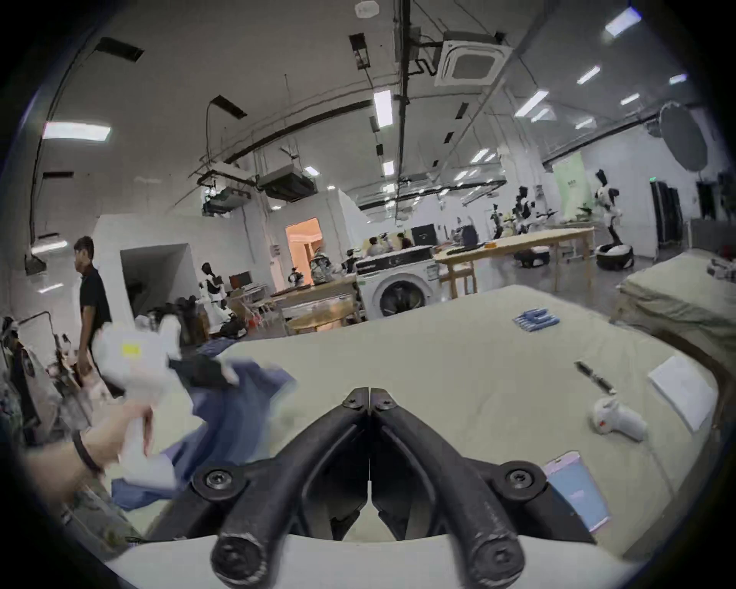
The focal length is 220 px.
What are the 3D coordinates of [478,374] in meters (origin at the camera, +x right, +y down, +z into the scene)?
(0.274, 0.199, 0.475)

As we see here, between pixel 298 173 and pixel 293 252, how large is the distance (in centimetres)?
262.1

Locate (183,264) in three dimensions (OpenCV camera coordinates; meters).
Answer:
(-4.596, -0.748, 4.141)

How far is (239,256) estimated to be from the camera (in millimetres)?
5751

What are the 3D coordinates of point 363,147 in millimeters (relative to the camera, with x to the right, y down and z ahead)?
(-191, -5812, 7357)

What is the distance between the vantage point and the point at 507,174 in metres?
5.154

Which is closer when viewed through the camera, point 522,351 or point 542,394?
point 542,394

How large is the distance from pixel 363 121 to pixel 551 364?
314.76 inches

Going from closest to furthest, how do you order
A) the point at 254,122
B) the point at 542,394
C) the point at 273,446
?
the point at 542,394
the point at 273,446
the point at 254,122

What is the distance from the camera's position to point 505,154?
482.3cm

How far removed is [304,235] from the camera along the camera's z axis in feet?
22.590

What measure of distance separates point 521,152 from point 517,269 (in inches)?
158.27

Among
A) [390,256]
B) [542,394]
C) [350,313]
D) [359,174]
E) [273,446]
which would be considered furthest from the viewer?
[359,174]

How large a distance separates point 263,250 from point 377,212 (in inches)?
190.62

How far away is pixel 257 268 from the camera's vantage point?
610.5 cm

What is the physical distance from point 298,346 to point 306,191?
6166mm

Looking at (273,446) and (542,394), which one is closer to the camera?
(542,394)

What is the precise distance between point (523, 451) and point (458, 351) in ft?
1.275

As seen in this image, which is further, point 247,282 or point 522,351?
point 247,282

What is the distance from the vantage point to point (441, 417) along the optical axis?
1.260ft

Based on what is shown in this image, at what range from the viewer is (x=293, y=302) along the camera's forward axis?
1.813m

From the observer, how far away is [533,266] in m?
3.352

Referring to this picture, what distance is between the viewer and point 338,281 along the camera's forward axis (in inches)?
71.00
